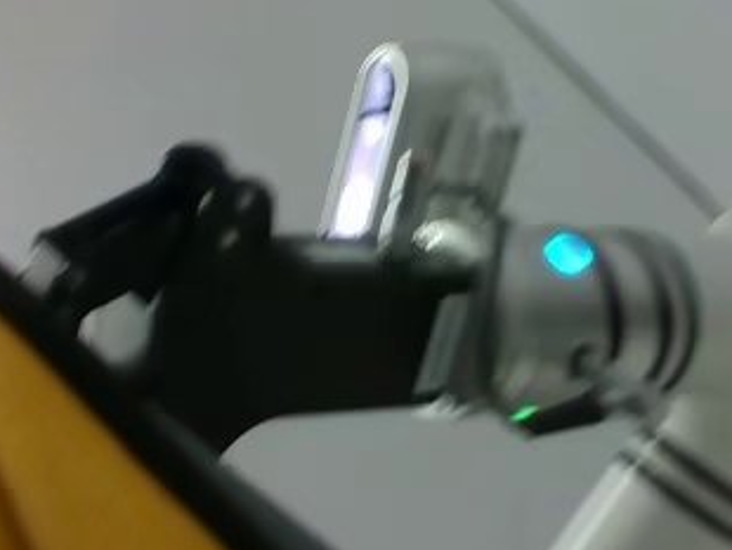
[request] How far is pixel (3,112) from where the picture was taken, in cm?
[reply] 92.1
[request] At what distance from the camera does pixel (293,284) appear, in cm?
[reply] 35.6
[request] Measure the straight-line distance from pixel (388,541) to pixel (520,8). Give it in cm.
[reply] 31.8
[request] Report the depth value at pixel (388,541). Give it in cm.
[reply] 79.3
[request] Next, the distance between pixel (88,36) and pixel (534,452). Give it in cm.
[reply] 38.4
